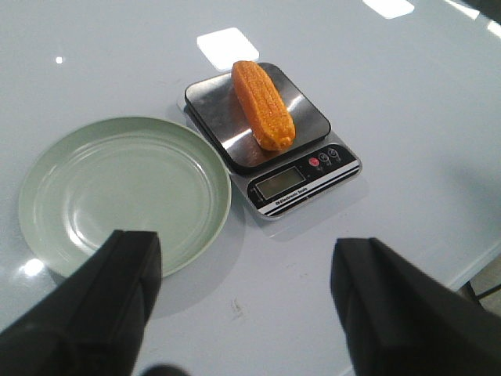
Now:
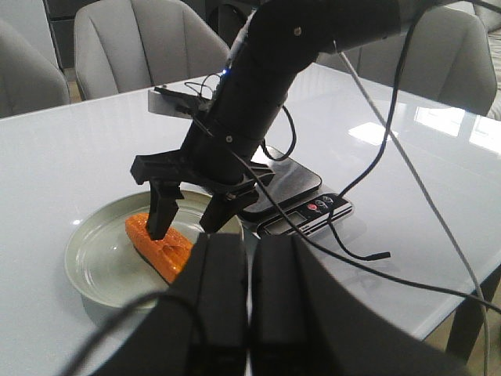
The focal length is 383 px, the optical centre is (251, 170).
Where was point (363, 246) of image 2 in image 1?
[360, 214]
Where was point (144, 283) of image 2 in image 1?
hidden
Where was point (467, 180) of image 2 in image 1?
[491, 138]
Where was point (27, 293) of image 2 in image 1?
out of view
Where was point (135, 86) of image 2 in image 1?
out of view
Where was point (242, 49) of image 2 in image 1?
out of view
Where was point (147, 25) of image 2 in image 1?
out of view
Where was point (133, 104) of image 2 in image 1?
out of view
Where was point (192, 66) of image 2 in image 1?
out of view
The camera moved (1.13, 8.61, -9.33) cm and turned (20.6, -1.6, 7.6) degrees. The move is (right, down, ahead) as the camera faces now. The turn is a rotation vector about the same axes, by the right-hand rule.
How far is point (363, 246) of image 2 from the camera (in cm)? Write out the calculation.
Match in image 1: (360, 214)
Lens distortion: small
With the camera's turn undone = (360, 214) rotated by (-20.6, 1.6, -7.6) degrees = (400, 349)
Parallax in y = 349 − 246 = 103 px
Pixels from centre = 349 − 170 = 179 px
Depth = (focal length × move down − pixels from centre × move ahead) / parallax = (383 × 8.61 − 179 × (-9.33)) / 103 = (3297.63 − (-1670.07)) / 103 = 4967.7 / 103 = 48.2 cm
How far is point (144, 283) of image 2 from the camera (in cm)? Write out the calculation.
Match in image 1: hidden, so can't triangulate
Depth ≈ 40.7 cm
